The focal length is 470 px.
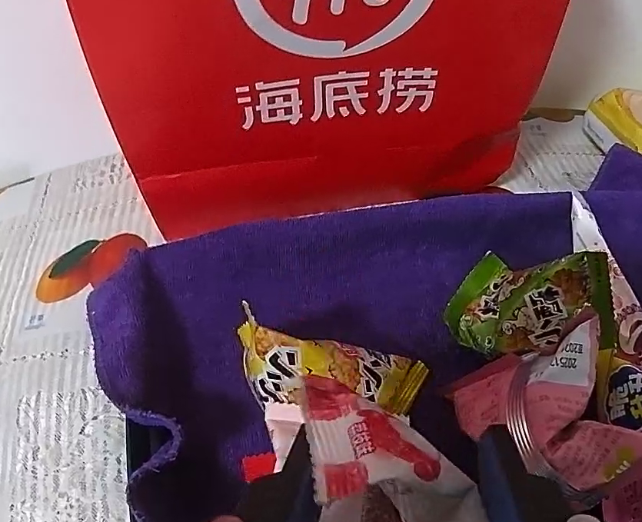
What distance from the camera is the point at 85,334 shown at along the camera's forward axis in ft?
0.807

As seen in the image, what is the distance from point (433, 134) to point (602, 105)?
18.1 cm

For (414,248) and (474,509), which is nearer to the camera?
(474,509)

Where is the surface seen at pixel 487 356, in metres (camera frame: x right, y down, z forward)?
(0.074, 0.042, 0.199)

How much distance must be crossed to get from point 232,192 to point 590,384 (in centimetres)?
20.6

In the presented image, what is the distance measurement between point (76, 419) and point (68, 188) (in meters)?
0.194

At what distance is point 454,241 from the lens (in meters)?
0.245

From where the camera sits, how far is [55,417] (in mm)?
214

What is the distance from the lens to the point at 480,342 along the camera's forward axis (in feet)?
0.652

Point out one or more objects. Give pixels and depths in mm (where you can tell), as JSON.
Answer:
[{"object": "purple cloth", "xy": [334, 276], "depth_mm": 240}, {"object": "white-and-red packet", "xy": [380, 460], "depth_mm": 92}, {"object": "yellow packet", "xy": [326, 368]}]

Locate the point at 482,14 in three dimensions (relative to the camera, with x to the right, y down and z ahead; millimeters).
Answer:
(67, -114, 185)

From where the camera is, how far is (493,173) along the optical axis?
0.934 ft

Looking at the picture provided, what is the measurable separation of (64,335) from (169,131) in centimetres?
13.0

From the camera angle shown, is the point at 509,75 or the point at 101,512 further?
the point at 509,75

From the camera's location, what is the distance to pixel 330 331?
230 mm

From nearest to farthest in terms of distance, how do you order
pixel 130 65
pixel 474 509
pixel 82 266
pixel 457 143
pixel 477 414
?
pixel 474 509 < pixel 477 414 < pixel 130 65 < pixel 457 143 < pixel 82 266

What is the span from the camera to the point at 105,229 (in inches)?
11.83

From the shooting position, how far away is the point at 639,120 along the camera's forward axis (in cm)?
28.4
